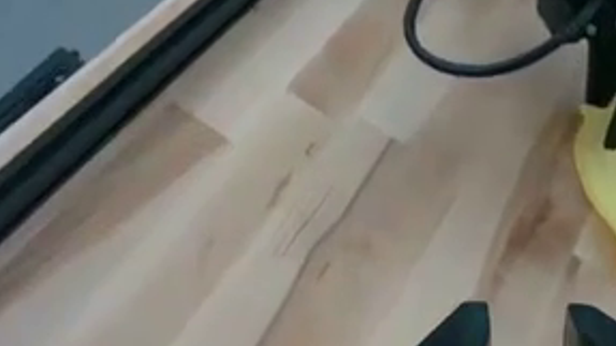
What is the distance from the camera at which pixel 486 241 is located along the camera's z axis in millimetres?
438

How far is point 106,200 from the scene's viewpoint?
0.404 m

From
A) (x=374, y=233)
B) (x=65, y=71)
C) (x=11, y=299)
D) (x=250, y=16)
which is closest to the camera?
(x=11, y=299)

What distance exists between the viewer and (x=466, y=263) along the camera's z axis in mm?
426

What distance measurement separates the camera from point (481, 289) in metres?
0.420

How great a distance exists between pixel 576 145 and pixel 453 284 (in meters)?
0.160

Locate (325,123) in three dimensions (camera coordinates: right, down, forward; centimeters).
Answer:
(1.3, -3.1, 45.7)

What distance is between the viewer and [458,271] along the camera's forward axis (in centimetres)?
42.3

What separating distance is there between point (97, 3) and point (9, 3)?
153mm

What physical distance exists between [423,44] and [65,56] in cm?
49.3

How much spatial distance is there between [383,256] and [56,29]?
1.242m

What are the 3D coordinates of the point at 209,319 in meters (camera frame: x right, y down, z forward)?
(-0.050, 0.077, 0.382)

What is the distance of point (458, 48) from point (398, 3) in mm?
56

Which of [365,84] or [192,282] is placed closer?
[192,282]

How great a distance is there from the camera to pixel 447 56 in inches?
20.06

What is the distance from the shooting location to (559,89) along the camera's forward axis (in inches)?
20.37

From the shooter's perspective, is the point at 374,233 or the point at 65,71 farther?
the point at 65,71

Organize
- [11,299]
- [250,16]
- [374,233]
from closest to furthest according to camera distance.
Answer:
[11,299] → [374,233] → [250,16]

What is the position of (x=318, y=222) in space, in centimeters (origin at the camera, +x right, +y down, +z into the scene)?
(0.8, 2.9, 42.2)

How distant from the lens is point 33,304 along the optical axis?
1.215ft

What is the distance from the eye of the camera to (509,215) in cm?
45.0

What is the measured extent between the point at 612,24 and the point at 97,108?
302 mm

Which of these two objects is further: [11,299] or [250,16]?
[250,16]
